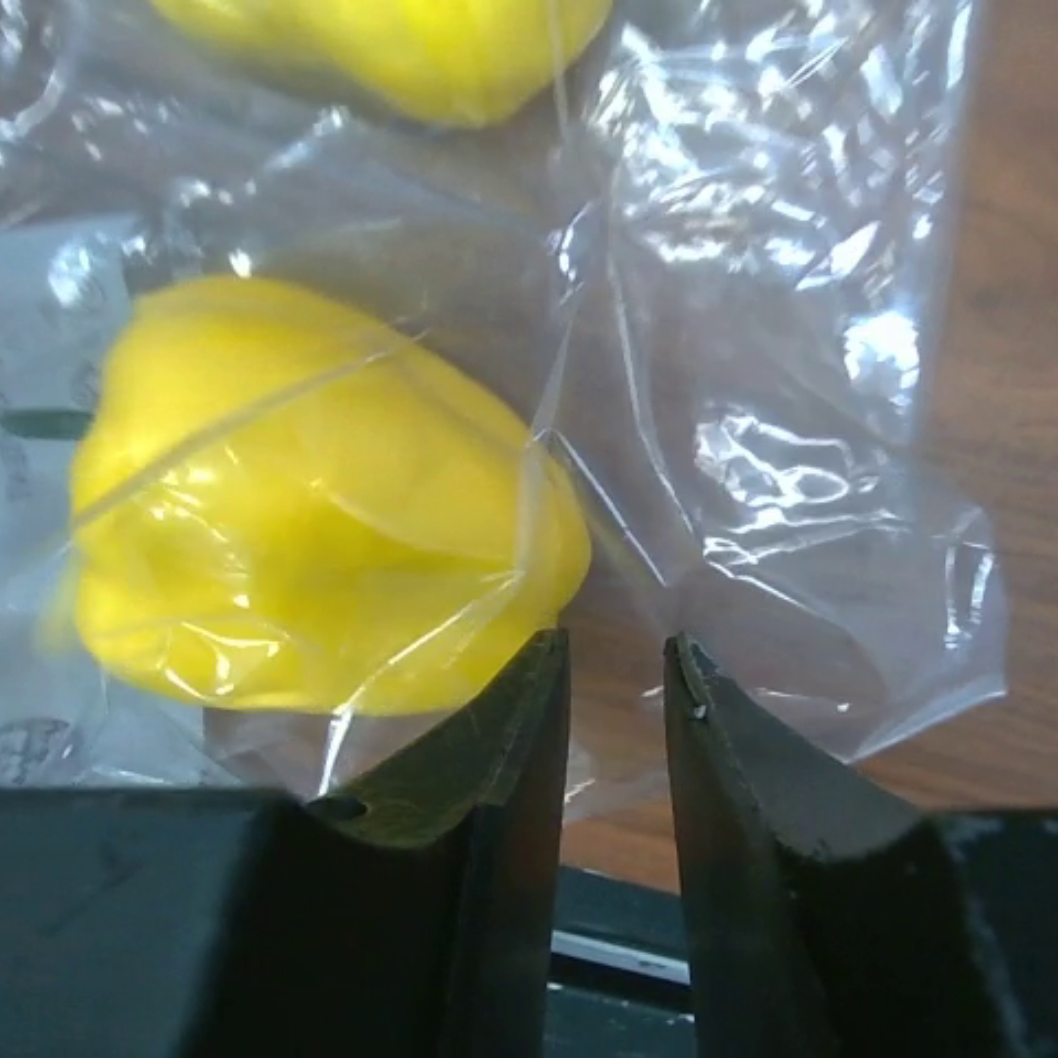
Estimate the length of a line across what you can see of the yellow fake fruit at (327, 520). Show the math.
Physical span: about 7.6 cm
Edge pixels: (266, 707), (391, 330)
Span in pixels = sqrt((391 - 266)^2 + (707 - 330)^2) = 397 px
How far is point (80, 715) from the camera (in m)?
0.218
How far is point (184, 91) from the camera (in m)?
0.167
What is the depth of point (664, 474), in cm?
19.6
